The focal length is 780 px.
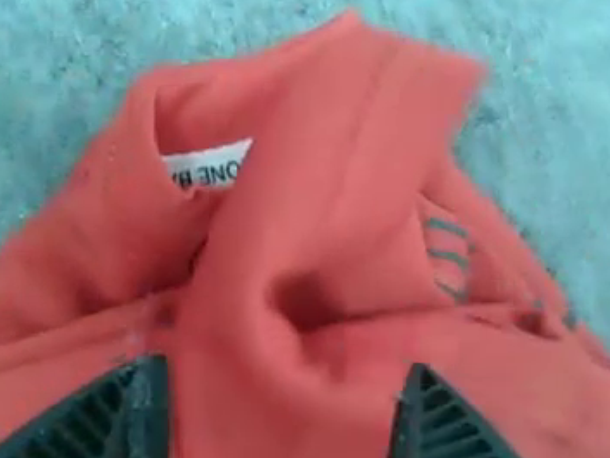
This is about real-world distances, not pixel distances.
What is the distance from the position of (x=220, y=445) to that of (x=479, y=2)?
123 millimetres

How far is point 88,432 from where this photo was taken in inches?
4.15

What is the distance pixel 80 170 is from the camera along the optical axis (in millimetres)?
160

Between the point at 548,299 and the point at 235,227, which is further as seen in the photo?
the point at 548,299

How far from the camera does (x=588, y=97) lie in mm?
202

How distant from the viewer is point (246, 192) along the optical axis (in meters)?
0.14

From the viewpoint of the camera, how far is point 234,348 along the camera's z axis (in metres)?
0.14

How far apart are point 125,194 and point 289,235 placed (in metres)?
0.03

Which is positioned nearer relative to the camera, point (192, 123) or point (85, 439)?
point (85, 439)

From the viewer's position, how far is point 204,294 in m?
0.14

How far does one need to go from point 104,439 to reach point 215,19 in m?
0.11

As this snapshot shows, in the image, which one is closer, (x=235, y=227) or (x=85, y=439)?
(x=85, y=439)

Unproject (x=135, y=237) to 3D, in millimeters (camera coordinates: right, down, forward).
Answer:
(-33, 2, 151)

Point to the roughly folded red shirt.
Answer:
(311,270)

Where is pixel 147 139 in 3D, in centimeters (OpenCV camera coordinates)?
(-2.9, -1.7, 14.3)

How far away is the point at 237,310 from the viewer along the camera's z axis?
13.7 cm

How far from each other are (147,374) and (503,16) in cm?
12.9

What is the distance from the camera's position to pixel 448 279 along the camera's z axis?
0.17m
